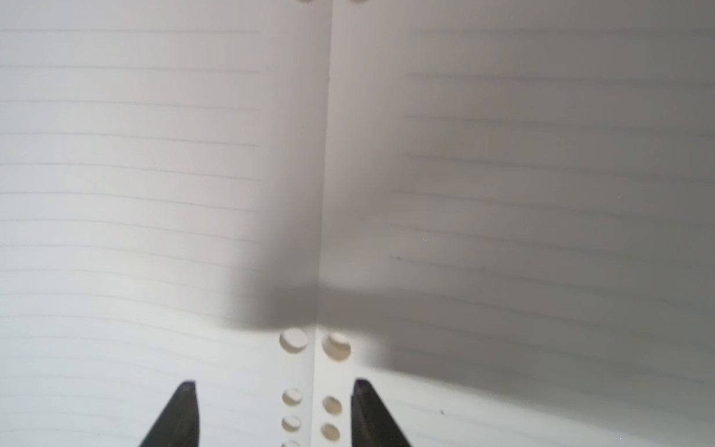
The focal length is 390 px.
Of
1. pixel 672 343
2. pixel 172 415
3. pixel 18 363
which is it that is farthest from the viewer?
pixel 18 363

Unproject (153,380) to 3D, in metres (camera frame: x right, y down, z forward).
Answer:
(-0.069, 0.049, 0.126)

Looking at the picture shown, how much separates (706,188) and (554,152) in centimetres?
2.6

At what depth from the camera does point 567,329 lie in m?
0.101

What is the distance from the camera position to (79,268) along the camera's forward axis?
0.109m

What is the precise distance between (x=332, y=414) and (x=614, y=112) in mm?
100

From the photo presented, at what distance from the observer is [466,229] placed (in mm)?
95

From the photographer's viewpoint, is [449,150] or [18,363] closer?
[449,150]

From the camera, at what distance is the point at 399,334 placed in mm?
108

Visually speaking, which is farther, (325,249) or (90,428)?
(90,428)

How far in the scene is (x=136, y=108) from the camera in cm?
8.8

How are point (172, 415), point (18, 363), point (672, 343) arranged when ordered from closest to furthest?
point (172, 415) → point (672, 343) → point (18, 363)

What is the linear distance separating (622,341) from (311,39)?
0.299 feet

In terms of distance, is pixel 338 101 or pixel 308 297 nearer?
pixel 338 101

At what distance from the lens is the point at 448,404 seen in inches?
4.49

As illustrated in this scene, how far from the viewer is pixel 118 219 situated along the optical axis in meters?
0.101

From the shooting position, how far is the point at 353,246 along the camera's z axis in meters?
0.100

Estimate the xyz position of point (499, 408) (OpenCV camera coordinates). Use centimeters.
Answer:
(3.4, 4.3, 11.2)

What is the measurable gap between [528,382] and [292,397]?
0.210ft

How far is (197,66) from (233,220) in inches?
1.47

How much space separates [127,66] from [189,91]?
0.017 m

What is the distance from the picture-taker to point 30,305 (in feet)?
0.383

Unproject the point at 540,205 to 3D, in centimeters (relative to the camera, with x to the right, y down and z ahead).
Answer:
(3.7, -0.4, 9.1)
